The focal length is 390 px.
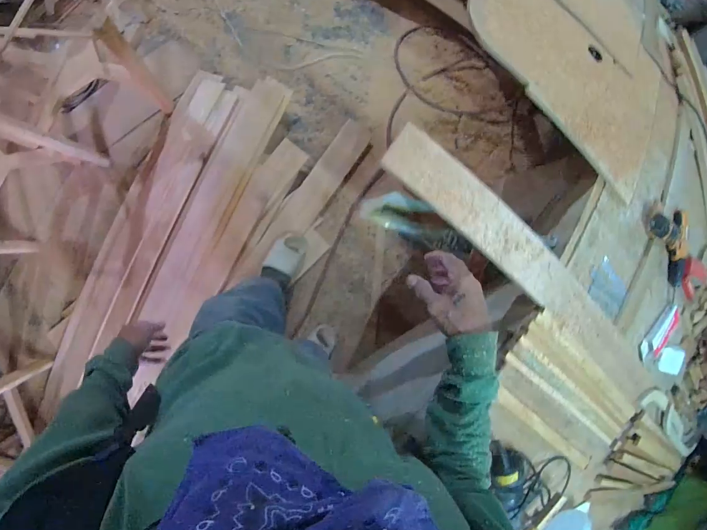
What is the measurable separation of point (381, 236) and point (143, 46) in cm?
120.9

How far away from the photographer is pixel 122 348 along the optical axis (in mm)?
506

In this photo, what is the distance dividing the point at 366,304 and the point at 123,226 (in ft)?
2.976

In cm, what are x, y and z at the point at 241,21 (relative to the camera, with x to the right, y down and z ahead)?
(-39.4, -94.4, 122.2)

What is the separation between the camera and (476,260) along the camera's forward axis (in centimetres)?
93.3

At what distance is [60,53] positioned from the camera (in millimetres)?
841

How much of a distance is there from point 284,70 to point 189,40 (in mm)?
417

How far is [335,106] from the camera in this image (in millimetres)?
1300

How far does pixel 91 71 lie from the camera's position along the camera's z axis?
0.875 meters

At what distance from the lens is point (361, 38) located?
4.319 ft

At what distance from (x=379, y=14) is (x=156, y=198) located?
1.131m

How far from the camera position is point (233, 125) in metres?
1.184

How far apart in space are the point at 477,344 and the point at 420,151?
307mm

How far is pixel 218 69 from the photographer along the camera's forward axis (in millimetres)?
1218

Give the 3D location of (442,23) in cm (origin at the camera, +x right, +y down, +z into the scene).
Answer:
(41.2, -92.3, 128.5)

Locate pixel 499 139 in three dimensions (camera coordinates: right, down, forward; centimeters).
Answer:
(60.0, -46.2, 139.2)

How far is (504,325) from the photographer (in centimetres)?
74.1

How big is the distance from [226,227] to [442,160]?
83.0 centimetres
